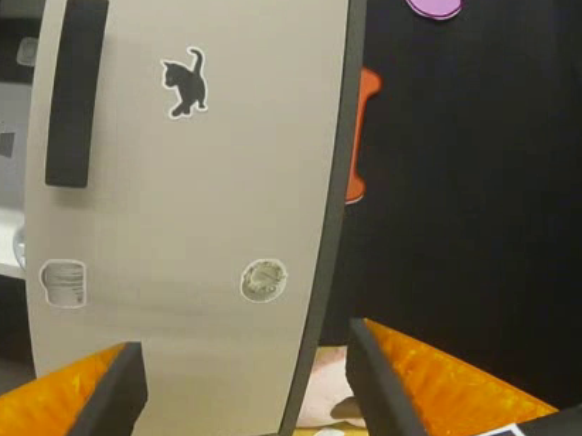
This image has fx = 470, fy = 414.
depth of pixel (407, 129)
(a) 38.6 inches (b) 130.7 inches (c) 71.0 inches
a
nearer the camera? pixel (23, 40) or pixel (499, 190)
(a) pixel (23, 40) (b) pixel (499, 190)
a
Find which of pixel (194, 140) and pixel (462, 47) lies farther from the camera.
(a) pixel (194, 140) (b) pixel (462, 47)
b
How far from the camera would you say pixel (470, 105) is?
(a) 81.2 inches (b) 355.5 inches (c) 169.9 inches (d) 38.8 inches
d
